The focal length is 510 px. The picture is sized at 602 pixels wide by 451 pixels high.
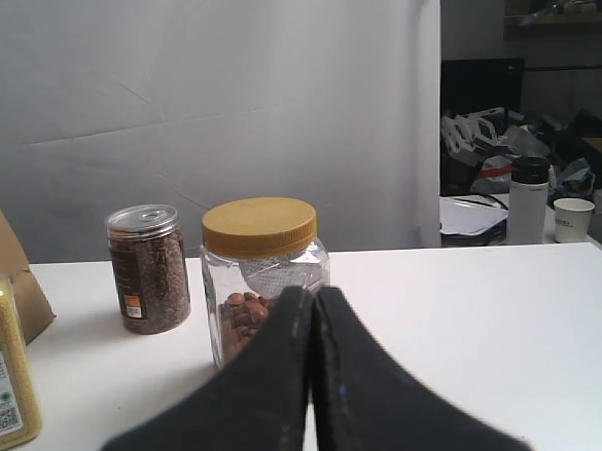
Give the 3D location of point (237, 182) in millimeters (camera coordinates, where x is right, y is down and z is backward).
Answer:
(-119, -81, -943)

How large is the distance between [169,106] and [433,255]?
52.1 cm

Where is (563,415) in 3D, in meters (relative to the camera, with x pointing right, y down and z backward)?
(0.208, 0.150, -0.410)

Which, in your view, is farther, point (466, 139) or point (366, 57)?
point (466, 139)

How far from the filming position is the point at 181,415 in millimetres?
65

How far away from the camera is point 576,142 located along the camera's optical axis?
377.1 centimetres

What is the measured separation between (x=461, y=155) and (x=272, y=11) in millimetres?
2947

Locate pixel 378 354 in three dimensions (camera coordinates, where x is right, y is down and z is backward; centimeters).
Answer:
(1.3, 2.1, -8.5)

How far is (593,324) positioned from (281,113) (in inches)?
23.00

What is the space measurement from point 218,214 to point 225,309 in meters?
0.078

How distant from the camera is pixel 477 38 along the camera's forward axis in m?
3.844

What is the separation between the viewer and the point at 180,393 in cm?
45.3

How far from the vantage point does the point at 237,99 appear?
0.889 m

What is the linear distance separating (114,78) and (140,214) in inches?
17.01

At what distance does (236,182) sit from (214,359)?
52.6 centimetres

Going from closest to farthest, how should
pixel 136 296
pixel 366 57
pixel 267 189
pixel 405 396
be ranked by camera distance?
1. pixel 405 396
2. pixel 136 296
3. pixel 366 57
4. pixel 267 189

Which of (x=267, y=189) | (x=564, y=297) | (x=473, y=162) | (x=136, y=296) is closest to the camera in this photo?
(x=136, y=296)

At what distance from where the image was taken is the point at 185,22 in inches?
33.23

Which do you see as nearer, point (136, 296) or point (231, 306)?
point (231, 306)

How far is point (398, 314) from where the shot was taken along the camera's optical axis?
1.829ft

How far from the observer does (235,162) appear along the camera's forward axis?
0.930 metres

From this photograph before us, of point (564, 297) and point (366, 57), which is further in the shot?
point (366, 57)

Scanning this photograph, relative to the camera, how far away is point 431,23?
0.824 metres
